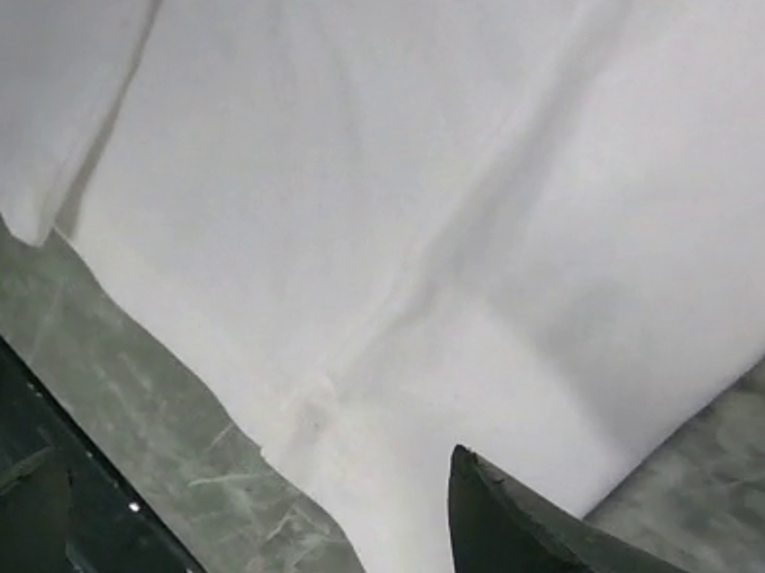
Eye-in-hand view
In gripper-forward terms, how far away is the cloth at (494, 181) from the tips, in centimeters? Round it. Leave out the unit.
9
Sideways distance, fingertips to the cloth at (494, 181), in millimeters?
right 62
